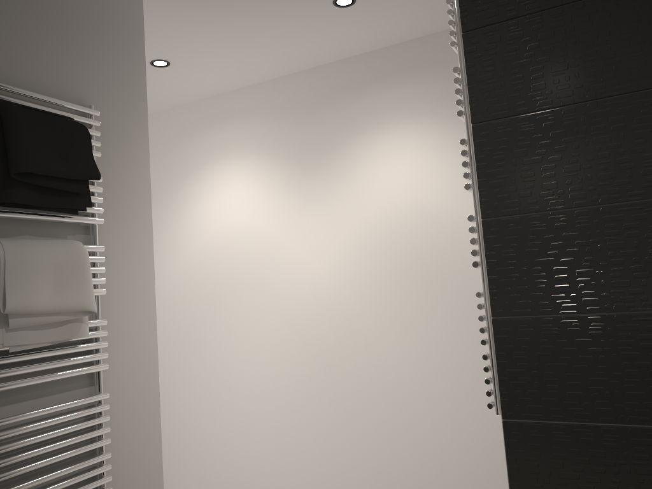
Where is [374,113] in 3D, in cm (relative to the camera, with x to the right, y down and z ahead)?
(27, -62, 311)

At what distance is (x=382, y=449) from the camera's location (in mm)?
2975

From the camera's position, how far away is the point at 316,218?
3247 millimetres

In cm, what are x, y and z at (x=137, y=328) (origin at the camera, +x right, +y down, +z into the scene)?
(-65, 36, 196)

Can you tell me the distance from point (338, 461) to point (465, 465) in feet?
2.32

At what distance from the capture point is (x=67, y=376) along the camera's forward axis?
166cm

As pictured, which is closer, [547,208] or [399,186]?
[547,208]

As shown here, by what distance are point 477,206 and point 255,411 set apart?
2221 millimetres

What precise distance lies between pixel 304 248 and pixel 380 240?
48 centimetres

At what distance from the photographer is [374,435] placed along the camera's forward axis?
9.85ft

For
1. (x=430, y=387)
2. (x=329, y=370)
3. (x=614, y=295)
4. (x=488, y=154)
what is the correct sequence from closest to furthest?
(x=614, y=295), (x=488, y=154), (x=430, y=387), (x=329, y=370)

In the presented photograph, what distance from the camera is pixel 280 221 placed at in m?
3.36

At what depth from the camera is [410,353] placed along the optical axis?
2936mm

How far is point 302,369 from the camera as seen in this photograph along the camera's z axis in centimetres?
323

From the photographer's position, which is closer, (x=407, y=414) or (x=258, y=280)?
(x=407, y=414)

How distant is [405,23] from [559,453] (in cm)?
212

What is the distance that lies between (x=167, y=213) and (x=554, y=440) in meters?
2.92

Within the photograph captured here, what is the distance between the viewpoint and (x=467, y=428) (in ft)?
9.11

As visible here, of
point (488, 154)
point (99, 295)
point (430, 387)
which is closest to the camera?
point (488, 154)

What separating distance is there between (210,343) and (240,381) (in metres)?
0.32

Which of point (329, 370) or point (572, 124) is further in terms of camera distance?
point (329, 370)

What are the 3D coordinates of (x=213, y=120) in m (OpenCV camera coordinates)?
(-0.73, -0.68, 3.65)

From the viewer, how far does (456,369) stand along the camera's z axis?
2818 mm
